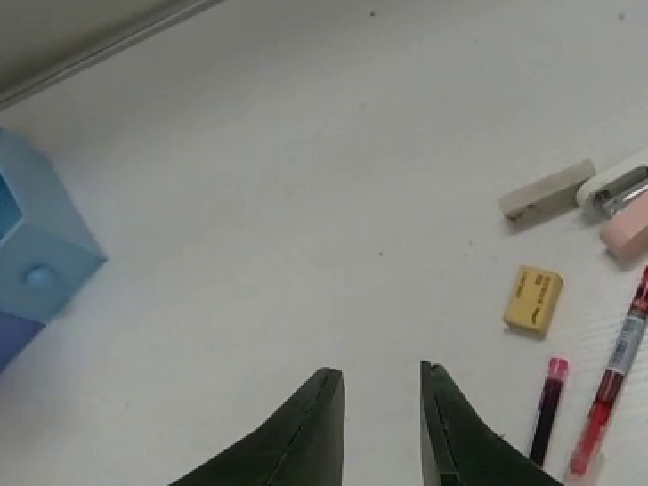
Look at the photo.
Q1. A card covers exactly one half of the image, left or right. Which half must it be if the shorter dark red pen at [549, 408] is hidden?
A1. right

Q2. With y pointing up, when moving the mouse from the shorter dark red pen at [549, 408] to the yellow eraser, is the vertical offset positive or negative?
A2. positive

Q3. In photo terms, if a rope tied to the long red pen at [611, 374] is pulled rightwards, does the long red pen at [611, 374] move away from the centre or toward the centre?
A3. away from the centre

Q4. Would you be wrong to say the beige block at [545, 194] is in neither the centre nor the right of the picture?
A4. yes

